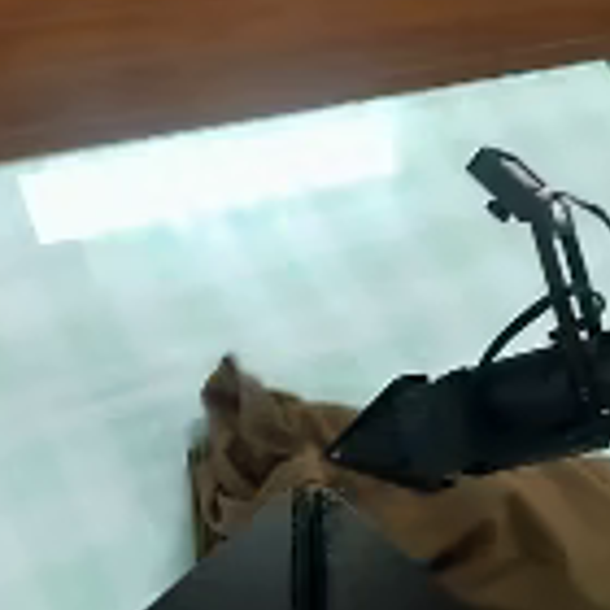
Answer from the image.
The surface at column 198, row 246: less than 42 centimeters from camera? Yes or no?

no

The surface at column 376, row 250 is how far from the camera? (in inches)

32 inches

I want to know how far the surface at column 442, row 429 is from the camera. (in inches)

22 inches

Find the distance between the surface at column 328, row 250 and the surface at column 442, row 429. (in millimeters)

279 millimeters

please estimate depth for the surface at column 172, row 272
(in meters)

0.75 meters

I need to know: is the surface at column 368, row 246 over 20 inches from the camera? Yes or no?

yes

